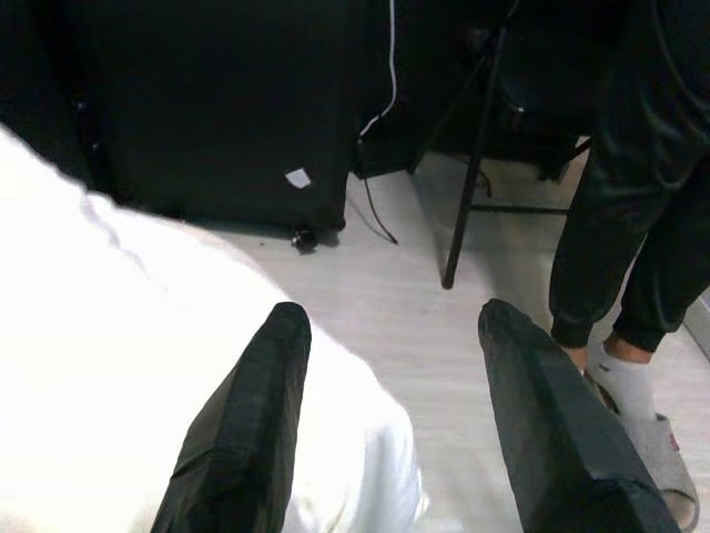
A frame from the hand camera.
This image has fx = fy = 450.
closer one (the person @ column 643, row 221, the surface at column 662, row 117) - the surface at column 662, row 117
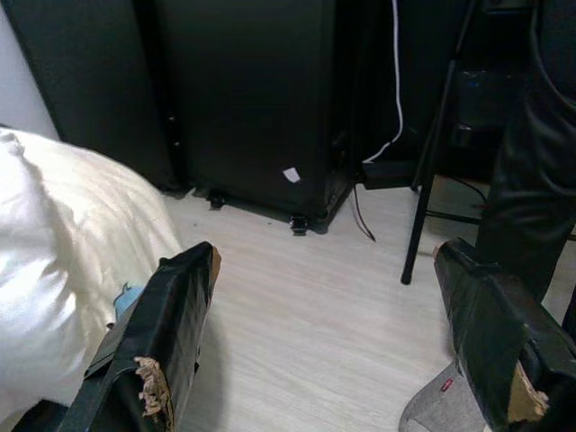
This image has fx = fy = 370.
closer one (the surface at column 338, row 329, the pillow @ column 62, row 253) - the pillow @ column 62, row 253
